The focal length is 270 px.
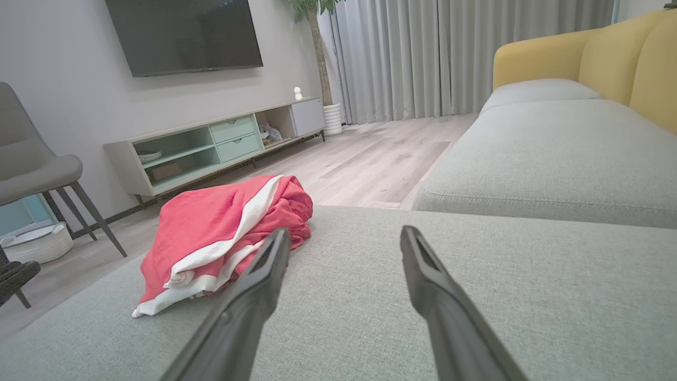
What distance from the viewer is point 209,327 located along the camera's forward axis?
0.219 ft

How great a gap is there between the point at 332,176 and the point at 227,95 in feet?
4.406

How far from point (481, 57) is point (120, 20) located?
125.24 inches

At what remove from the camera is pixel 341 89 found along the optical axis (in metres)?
3.963

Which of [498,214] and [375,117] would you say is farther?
[375,117]

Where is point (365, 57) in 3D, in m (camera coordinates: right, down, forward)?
(0.347, -1.702, 3.642)

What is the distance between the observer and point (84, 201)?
1.193 metres

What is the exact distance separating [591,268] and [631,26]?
1.615 meters

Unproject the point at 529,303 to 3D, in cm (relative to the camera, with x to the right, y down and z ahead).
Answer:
(15.5, 9.2, 21.0)

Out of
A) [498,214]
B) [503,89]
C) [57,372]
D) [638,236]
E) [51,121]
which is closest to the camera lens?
[57,372]

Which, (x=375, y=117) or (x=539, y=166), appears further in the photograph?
(x=375, y=117)

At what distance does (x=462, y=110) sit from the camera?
3274 mm

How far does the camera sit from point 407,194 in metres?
1.375

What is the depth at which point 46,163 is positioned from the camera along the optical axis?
116.5 cm

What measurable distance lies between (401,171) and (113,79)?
1.954 m

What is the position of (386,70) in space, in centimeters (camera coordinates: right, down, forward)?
(60.0, -149.8, 356.6)

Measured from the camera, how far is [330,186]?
67.20 inches

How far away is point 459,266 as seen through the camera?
0.271 meters

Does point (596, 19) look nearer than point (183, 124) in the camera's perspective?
No

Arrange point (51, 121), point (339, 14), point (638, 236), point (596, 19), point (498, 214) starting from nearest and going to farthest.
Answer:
point (638, 236)
point (498, 214)
point (51, 121)
point (596, 19)
point (339, 14)

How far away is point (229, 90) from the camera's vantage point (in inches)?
99.01

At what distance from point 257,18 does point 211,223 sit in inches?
118.44

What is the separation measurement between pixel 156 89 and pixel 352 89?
247.6 centimetres
